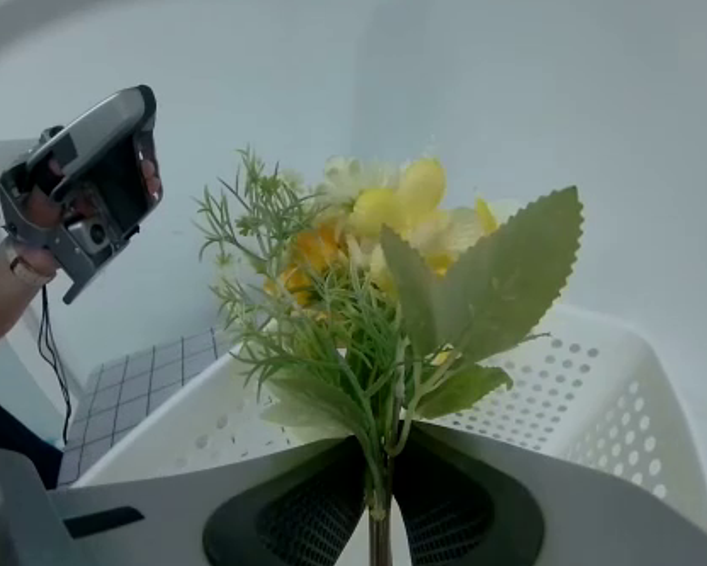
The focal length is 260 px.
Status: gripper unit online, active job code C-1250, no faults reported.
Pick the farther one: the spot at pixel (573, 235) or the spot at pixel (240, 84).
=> Comparing the spot at pixel (240, 84) and the spot at pixel (573, 235), the more distant object is the spot at pixel (240, 84).
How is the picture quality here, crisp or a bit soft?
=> It's a bit soft and hazy, with pale, cool-toned lighting.
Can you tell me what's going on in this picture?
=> A gripper holds a bunch of yellow and orange flowers with green leaves over a white plastic basket, while a hand at the left holds another gripper-like device.
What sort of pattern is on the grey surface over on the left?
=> A grid of dark lines
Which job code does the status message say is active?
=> The active job code is C-1250.
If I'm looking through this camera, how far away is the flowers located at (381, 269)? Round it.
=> The flowers located at (381, 269) has a depth from the camera of 10 cm.
